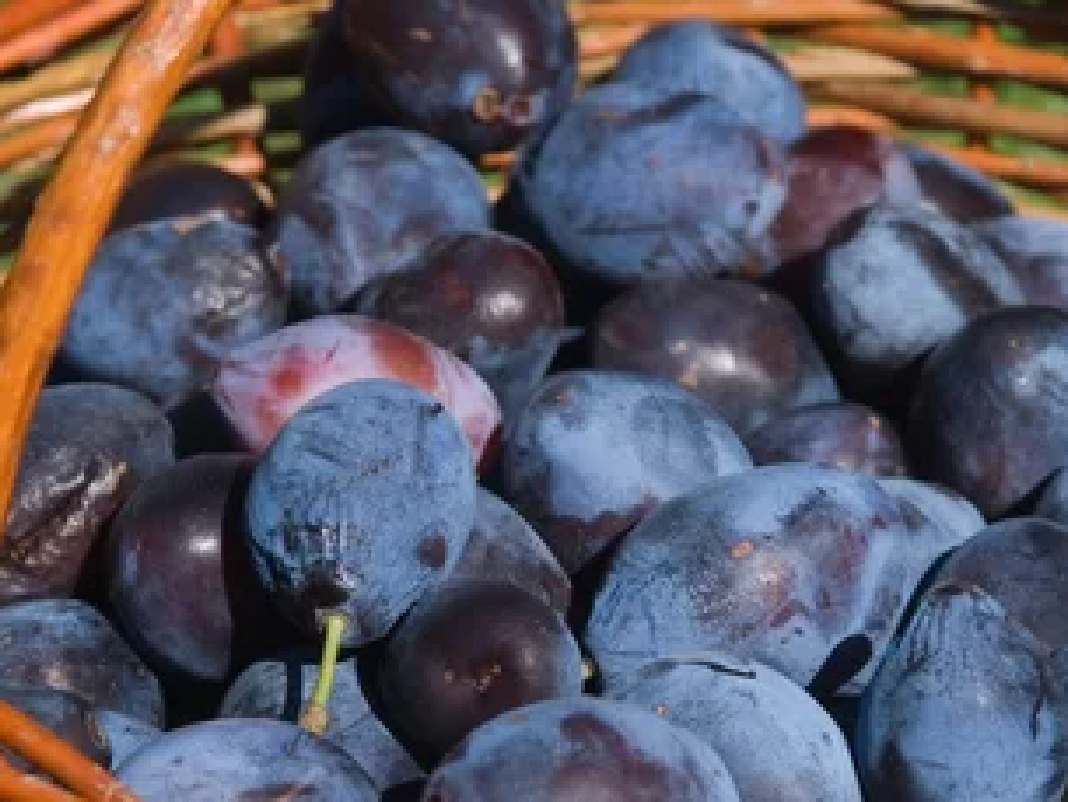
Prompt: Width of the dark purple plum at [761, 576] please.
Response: 1.1 inches.

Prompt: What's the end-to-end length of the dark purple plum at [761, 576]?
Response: 1.8 inches.

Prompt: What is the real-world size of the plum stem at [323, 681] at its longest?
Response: 0.6 inches.

